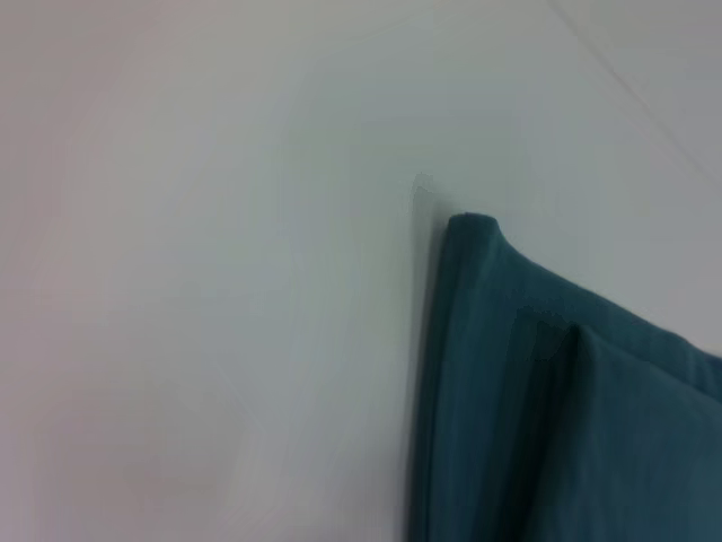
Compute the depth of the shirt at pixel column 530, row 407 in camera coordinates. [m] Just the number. 0.249
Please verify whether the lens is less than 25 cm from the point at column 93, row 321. Yes
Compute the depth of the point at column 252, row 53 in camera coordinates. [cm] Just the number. 21.2
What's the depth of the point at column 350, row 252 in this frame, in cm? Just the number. 21.8
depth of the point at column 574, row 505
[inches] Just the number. 9.4
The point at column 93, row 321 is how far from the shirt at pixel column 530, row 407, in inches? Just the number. 6.1
